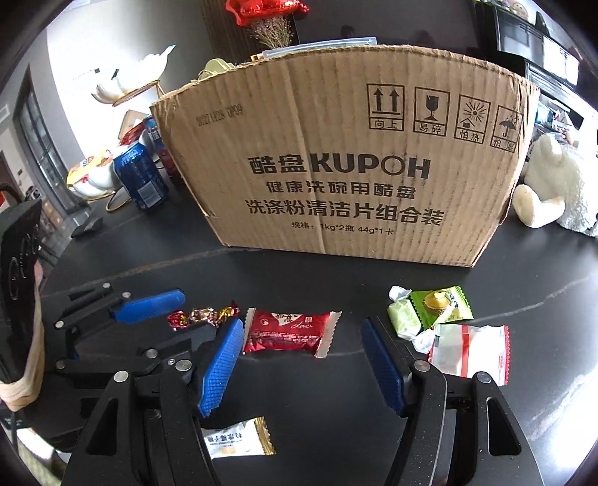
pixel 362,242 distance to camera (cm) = 16.4
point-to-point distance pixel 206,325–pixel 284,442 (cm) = 9.0
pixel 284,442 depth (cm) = 10.7
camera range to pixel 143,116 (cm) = 154.4
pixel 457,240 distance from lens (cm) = 13.4
